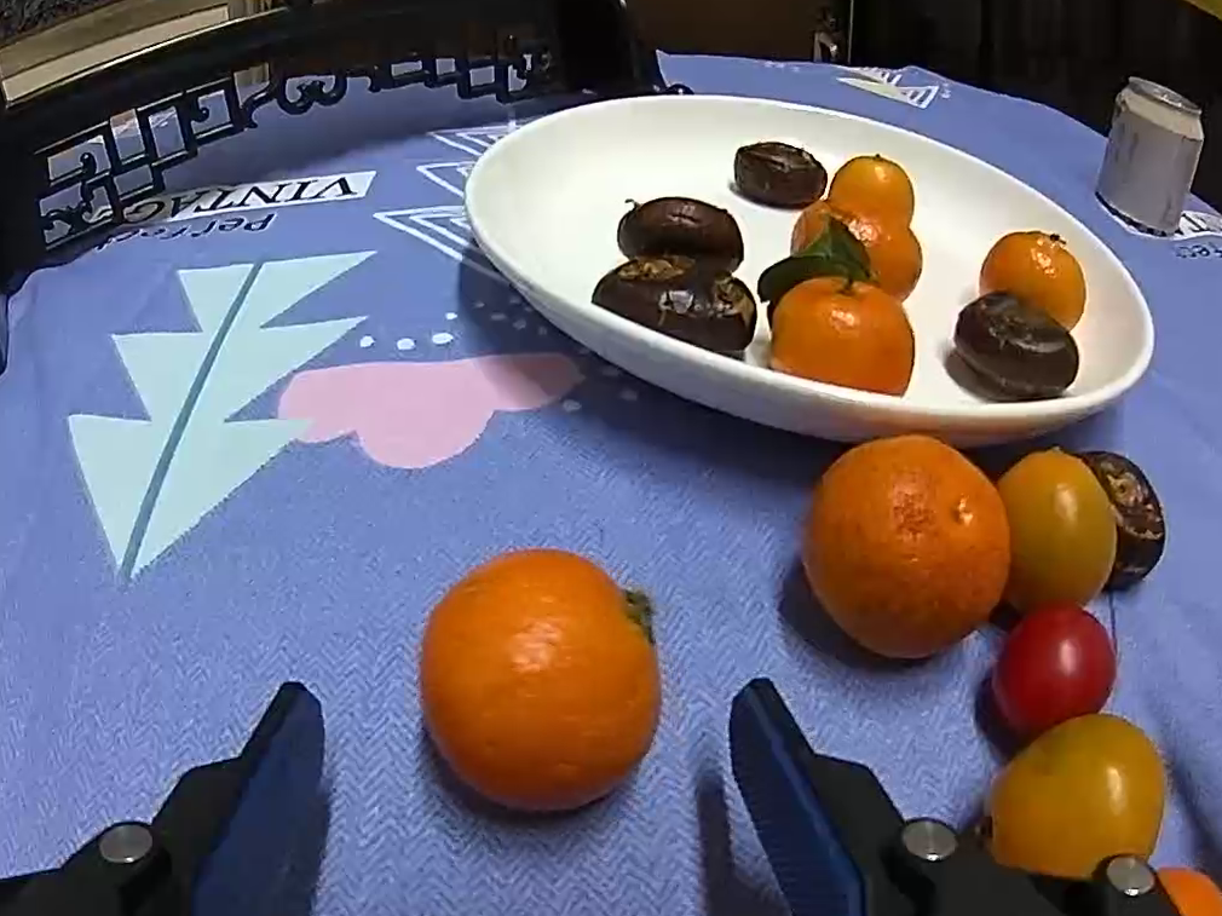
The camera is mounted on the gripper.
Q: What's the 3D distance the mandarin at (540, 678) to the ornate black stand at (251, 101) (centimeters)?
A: 33.8 centimeters
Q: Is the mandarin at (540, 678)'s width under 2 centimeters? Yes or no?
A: no
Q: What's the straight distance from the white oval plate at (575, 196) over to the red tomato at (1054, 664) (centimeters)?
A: 24.2 centimeters
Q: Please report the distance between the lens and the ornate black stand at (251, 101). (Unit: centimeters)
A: 31.4 centimeters
